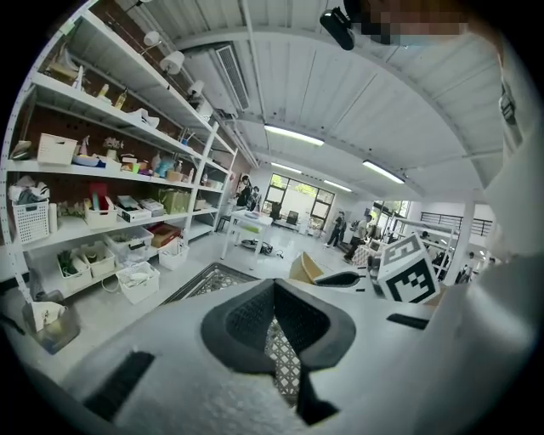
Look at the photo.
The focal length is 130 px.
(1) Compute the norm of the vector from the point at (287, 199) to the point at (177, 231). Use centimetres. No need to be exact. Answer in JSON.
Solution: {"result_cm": 411}
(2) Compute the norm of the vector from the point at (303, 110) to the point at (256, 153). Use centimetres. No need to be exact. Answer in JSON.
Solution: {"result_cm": 292}
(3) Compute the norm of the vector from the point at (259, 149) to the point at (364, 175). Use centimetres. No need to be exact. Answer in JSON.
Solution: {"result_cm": 376}
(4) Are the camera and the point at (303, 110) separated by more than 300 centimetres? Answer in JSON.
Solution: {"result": false}
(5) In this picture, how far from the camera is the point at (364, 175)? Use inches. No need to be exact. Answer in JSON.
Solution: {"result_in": 143}
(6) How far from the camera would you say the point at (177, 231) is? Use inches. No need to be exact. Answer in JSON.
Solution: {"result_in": 67}
